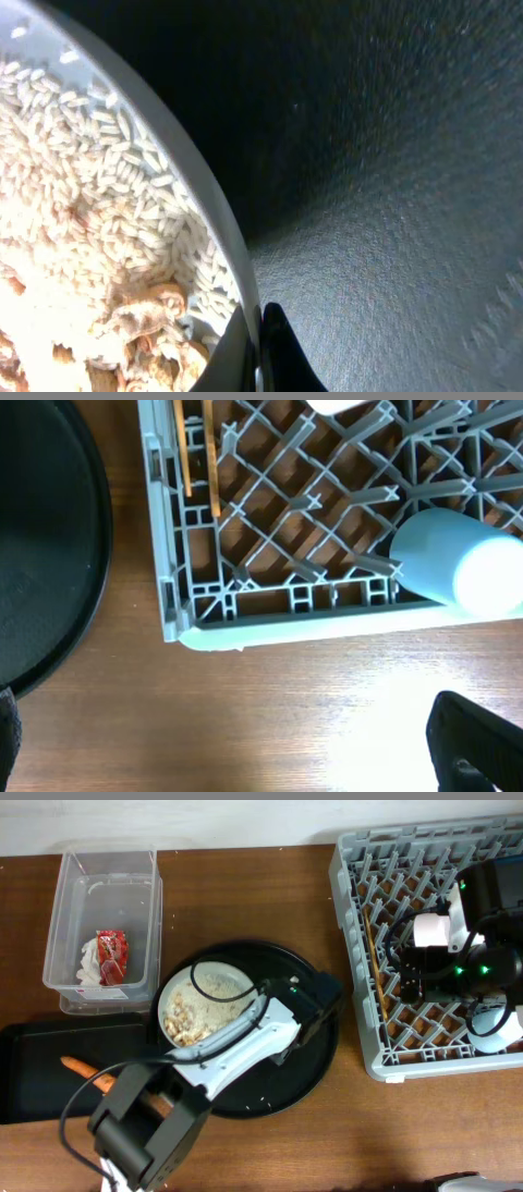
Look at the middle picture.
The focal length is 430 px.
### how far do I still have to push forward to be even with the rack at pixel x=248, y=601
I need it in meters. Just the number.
0.259

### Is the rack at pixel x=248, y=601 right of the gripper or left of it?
right

